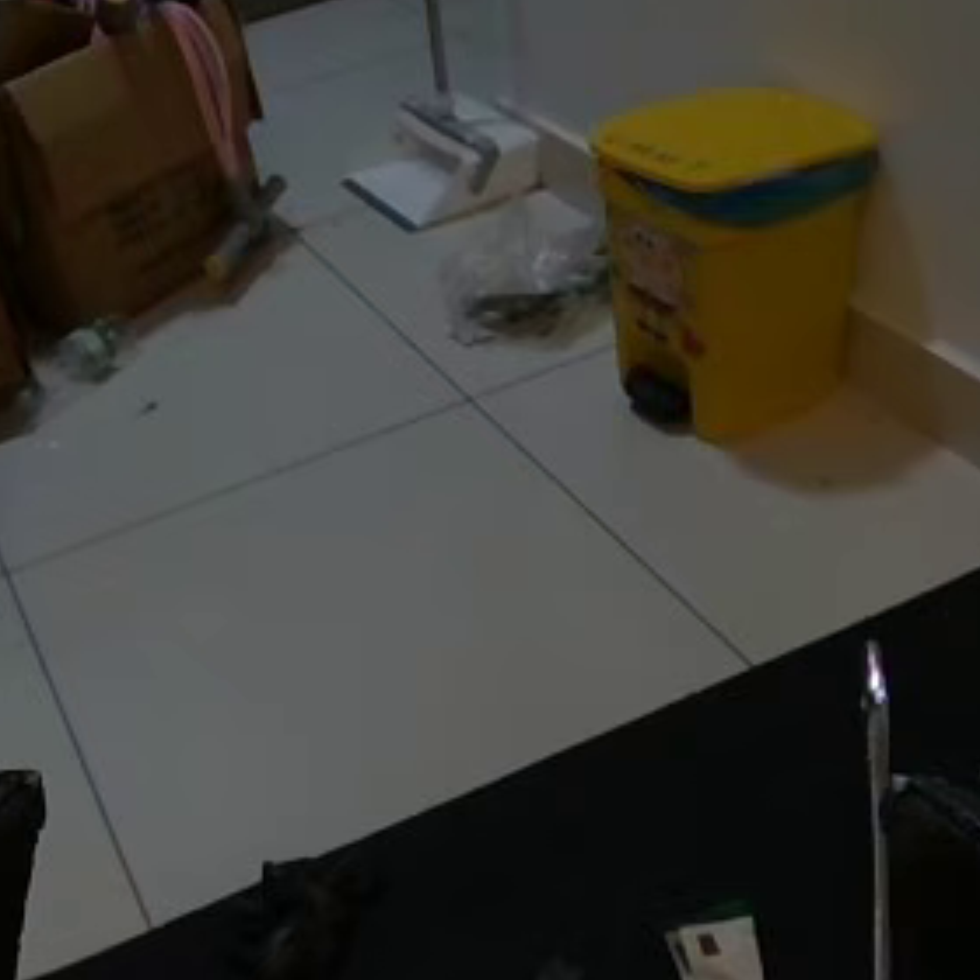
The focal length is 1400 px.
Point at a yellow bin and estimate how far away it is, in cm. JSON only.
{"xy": [736, 190], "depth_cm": 120.1}
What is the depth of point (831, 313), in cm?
134.9
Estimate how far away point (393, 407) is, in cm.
152.3
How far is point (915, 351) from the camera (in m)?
1.317
